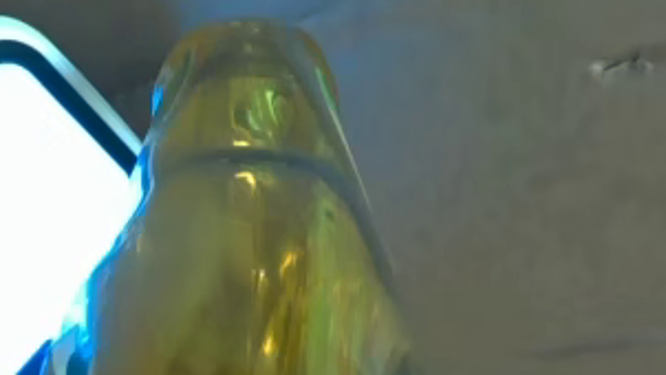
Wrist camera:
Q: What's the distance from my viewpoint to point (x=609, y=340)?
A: I'd say 24.4 centimeters.
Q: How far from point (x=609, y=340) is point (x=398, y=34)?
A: About 12.1 centimeters.
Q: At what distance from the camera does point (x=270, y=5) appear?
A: 21.1 centimeters from the camera.
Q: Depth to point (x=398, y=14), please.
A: Roughly 20.4 centimeters.
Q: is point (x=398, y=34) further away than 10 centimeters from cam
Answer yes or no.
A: yes
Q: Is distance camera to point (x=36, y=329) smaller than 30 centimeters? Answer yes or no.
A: yes
